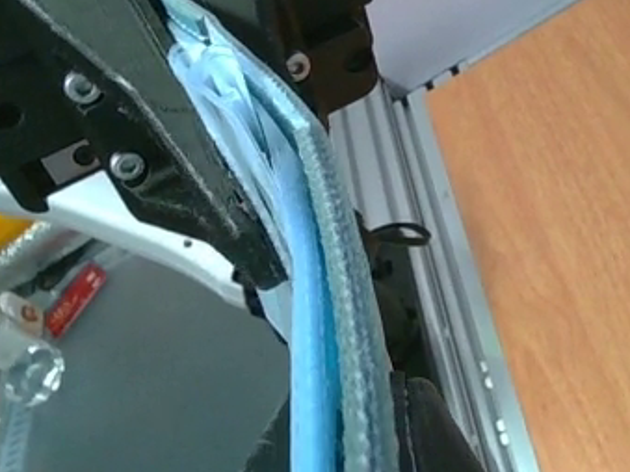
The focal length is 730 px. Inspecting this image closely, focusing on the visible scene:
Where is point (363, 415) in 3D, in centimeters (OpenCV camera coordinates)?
(0.5, 1.8, 7.6)

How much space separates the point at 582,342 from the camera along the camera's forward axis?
466 mm

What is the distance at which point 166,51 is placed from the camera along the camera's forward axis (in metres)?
0.122

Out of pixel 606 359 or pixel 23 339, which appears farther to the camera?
pixel 23 339

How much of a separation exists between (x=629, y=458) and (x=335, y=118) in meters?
0.444

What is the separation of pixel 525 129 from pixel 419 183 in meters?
0.102

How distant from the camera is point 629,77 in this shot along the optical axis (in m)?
0.546

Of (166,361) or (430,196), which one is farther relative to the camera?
(166,361)

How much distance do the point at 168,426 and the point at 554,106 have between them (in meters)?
0.428

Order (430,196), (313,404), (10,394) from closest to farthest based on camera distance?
1. (313,404)
2. (430,196)
3. (10,394)

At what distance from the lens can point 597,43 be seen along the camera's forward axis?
0.582m

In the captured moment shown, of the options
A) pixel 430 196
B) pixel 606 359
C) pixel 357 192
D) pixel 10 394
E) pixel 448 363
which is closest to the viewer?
pixel 606 359

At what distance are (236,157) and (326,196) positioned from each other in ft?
0.059

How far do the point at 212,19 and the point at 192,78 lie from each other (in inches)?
0.54

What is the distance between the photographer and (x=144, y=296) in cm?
79.3

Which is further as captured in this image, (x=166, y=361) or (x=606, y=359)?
(x=166, y=361)

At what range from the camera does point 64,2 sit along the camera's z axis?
0.127 meters

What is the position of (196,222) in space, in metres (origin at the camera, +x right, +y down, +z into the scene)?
(-0.023, -0.003, 0.144)

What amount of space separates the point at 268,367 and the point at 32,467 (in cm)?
29.5

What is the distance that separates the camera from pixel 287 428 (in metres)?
0.078

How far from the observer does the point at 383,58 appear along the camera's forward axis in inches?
28.90

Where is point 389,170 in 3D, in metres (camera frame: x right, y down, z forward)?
(0.068, -0.060, 0.658)

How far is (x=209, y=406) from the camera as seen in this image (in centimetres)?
64.6
